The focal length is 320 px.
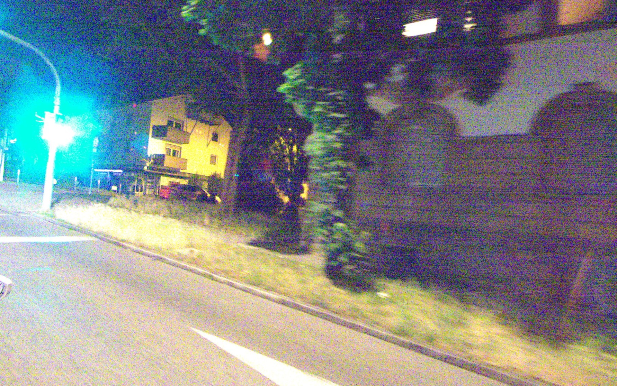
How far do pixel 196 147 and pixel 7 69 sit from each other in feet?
52.8

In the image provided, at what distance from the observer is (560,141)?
6238 mm

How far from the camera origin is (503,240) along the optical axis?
21.1 feet

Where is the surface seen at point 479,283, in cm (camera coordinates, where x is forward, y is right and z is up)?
(661, 353, -163)

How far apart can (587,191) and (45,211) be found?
14417 millimetres

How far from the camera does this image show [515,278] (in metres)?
6.30

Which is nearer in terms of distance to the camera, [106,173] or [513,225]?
[513,225]

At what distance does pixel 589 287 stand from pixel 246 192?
1931 cm

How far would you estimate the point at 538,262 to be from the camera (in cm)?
613

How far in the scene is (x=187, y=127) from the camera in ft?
113

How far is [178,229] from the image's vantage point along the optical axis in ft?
28.7

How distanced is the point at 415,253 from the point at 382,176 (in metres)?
1.98

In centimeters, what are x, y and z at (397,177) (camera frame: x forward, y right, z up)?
(785, 218, 58)

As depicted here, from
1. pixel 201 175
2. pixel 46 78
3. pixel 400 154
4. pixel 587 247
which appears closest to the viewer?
pixel 587 247

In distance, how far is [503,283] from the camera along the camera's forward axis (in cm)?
639

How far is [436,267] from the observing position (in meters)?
7.04

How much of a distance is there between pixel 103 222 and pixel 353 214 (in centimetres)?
697

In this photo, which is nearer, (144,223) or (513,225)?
(513,225)

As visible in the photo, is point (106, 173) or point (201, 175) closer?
point (201, 175)

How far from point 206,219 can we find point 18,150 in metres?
48.4

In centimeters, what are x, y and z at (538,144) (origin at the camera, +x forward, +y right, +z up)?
(628, 452, 108)

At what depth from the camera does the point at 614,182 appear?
5.77 meters

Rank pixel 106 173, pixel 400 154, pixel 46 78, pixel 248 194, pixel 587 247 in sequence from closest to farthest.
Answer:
pixel 587 247, pixel 400 154, pixel 248 194, pixel 46 78, pixel 106 173
